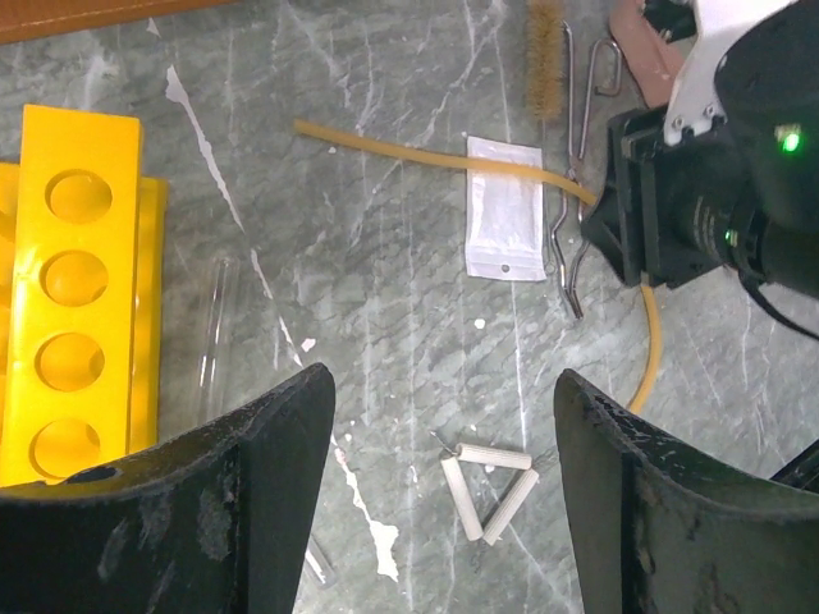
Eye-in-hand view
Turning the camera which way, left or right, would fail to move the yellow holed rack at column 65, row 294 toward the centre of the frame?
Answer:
right
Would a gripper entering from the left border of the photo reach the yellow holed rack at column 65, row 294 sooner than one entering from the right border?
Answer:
yes
